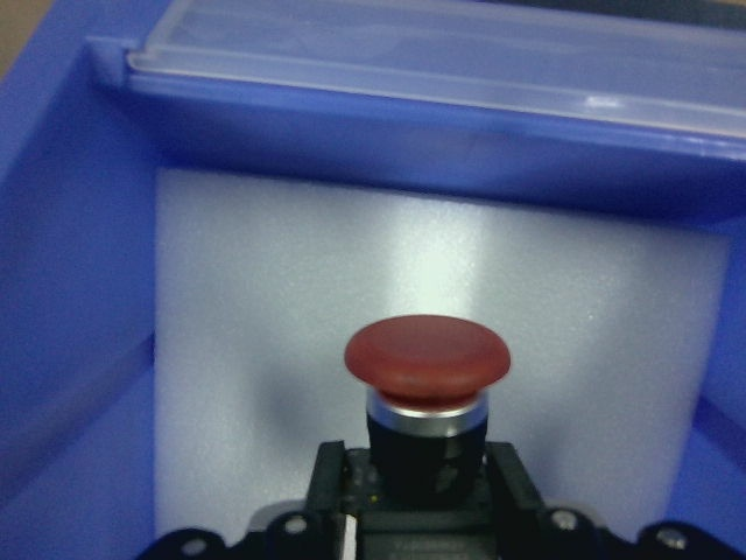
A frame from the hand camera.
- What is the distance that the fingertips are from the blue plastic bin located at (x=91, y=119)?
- 12.8 cm
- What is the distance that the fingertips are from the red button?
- 5.0 cm
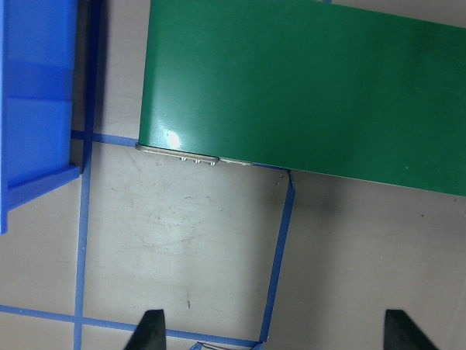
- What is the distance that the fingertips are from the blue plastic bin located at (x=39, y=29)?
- 31.7 cm
